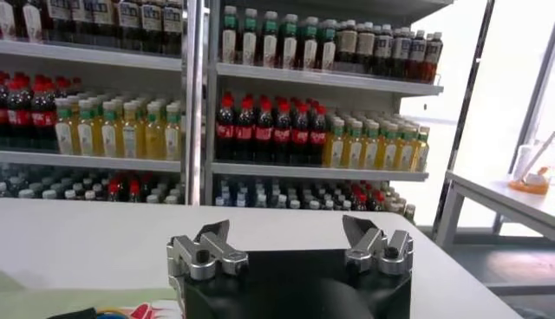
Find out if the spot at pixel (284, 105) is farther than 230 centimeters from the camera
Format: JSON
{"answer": false}

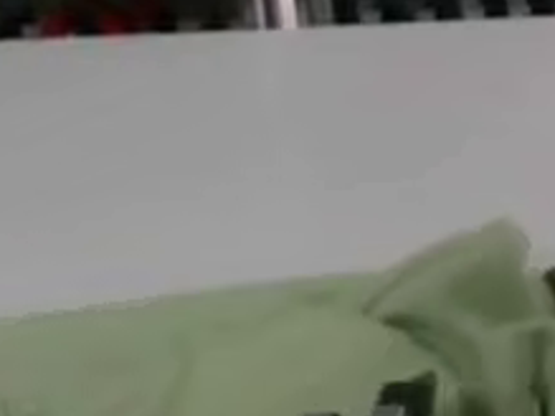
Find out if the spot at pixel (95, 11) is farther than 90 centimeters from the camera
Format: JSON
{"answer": true}

